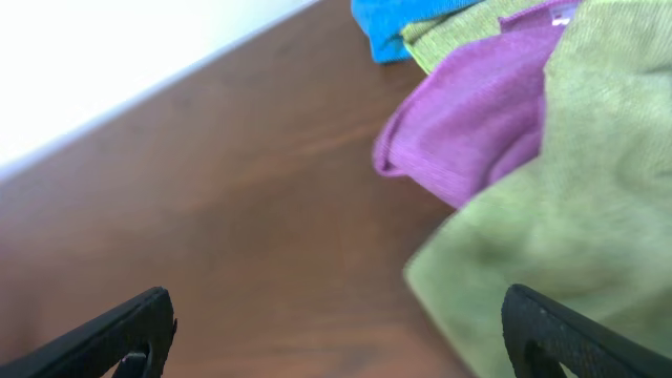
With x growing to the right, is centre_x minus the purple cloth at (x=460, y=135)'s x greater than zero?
no

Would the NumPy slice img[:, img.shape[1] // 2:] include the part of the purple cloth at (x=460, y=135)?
yes

